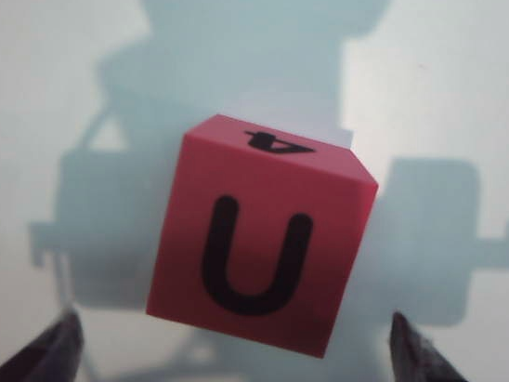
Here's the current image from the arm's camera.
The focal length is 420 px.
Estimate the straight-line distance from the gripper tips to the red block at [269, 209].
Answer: ~29 mm.
